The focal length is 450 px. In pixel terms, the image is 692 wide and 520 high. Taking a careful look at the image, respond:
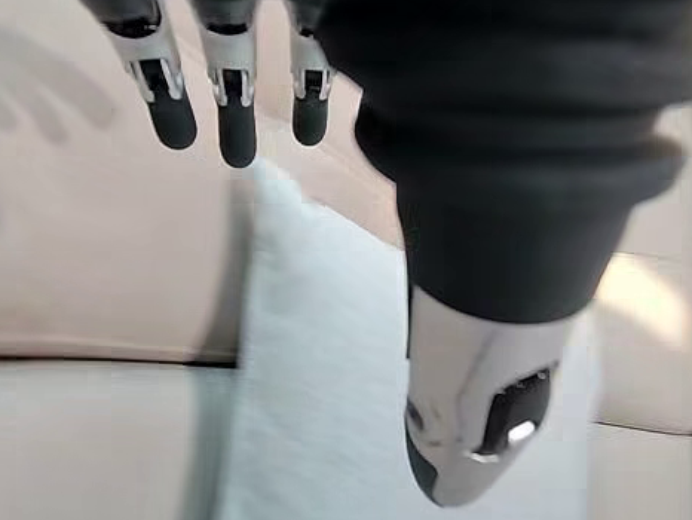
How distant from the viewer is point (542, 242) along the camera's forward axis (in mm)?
65

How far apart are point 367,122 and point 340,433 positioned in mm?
264

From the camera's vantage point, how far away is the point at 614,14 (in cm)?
5.1

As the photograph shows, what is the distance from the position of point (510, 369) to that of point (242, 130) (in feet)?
0.443

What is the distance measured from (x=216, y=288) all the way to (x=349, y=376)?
106mm

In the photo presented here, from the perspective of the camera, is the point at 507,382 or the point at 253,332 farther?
the point at 253,332

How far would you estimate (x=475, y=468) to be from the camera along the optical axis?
0.101 m

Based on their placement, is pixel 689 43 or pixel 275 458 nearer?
pixel 689 43

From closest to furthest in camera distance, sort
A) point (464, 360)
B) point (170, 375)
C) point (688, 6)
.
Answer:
point (688, 6) < point (464, 360) < point (170, 375)

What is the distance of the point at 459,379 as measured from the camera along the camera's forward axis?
0.274 ft

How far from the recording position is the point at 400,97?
5.9 centimetres

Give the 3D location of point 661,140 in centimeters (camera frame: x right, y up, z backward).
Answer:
(4.5, 1.7, -6.7)

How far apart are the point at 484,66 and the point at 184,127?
0.127 meters

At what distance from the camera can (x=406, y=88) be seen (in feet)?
0.189

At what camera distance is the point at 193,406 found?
27.1 cm

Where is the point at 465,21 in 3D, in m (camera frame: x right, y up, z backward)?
(0.014, 0.027, -0.051)

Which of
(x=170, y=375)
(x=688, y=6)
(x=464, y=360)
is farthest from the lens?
(x=170, y=375)

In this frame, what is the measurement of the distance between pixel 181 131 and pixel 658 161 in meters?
0.139

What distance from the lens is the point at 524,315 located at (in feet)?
0.233

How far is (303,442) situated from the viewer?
0.290 meters

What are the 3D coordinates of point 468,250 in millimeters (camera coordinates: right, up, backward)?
(18, 2, -67)

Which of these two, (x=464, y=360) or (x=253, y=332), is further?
(x=253, y=332)
